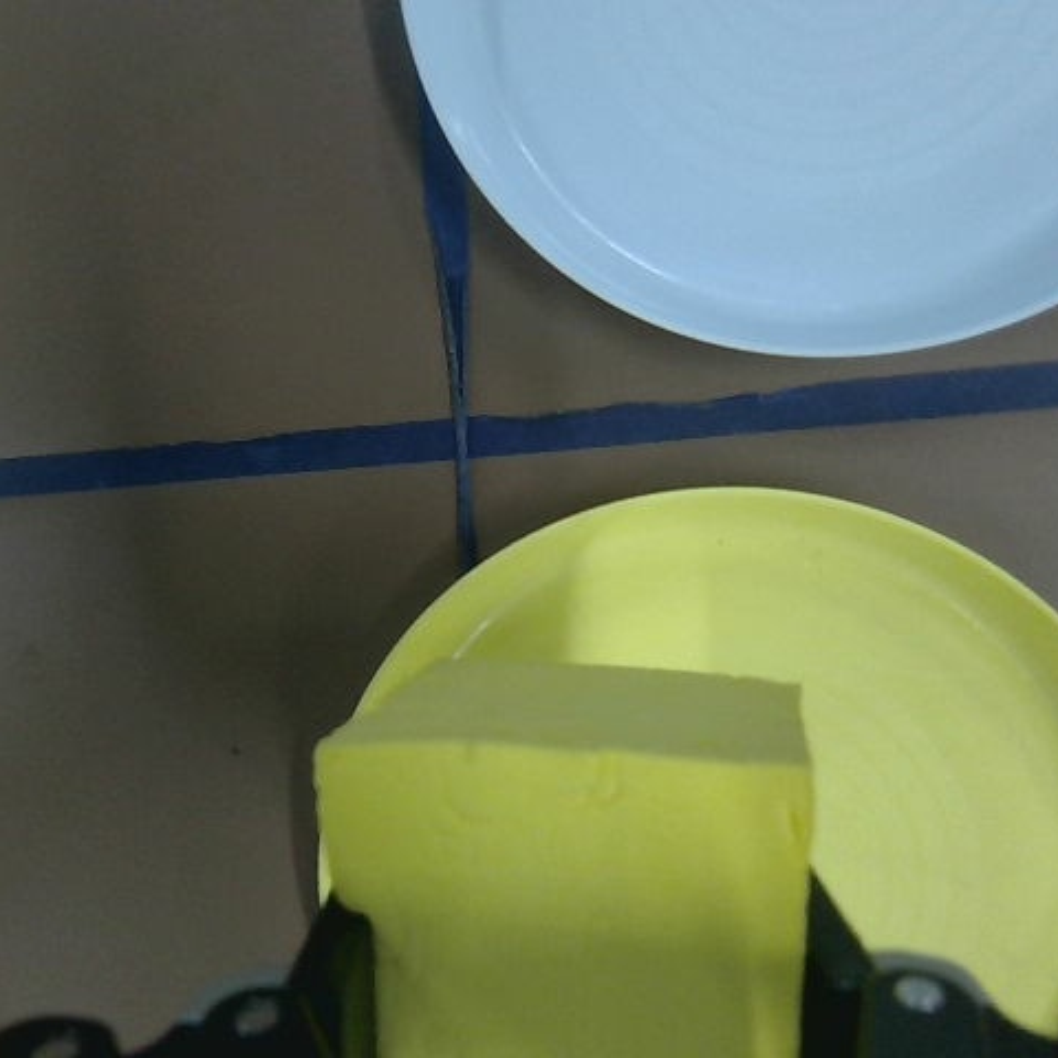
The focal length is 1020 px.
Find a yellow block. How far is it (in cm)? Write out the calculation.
Position in the image: (567, 851)
Edges: (322, 859), (807, 859)
Apparent size = 807 − 322 = 485 px
Actual size ≈ 6.1 cm
Depth = focal length × actual size / apparent size = 1020 × 6.1 / 485 = 12.8 cm
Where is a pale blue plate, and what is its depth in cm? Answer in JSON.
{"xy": [794, 155], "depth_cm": 22.2}
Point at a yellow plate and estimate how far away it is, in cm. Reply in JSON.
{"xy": [1017, 726], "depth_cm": 22.7}
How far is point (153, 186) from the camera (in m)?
0.252
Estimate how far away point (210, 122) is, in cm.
24.7
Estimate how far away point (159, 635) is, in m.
0.266
